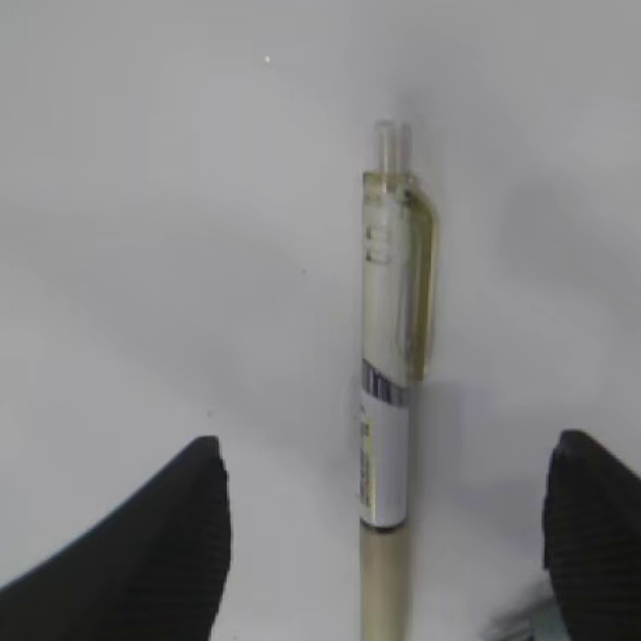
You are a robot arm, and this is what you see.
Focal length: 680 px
how far left-right is the cream pen at pixel (391, 419) relative to the hand Answer: 3 mm right.
In this picture, how far from the camera is the cream pen at pixel (391, 419)? Answer: About 162 mm from the camera.
